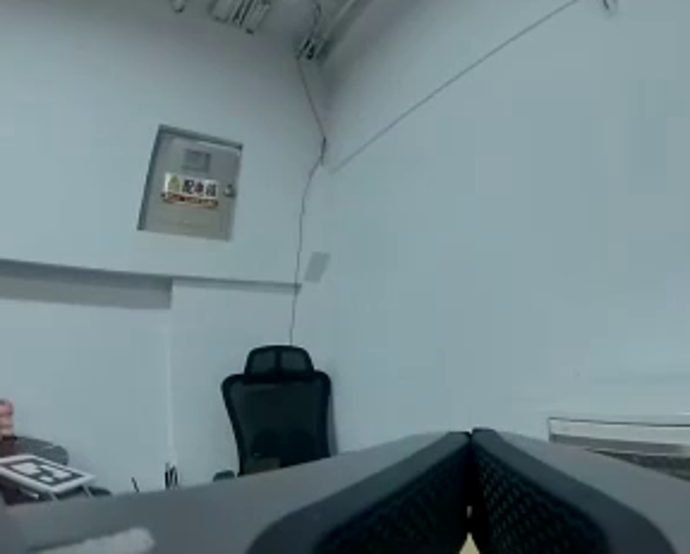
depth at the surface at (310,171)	215.1 centimetres.
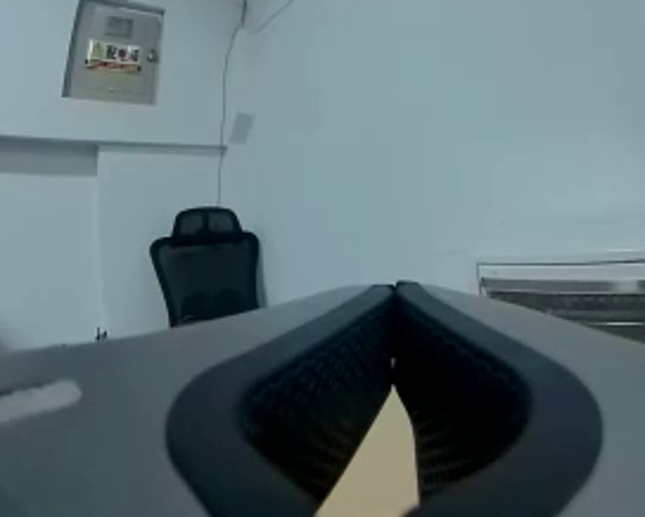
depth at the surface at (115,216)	168.6 centimetres.
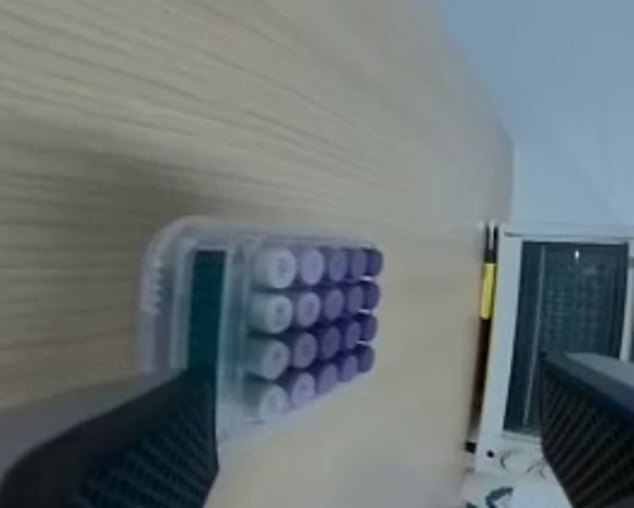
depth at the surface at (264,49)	16.0 centimetres.
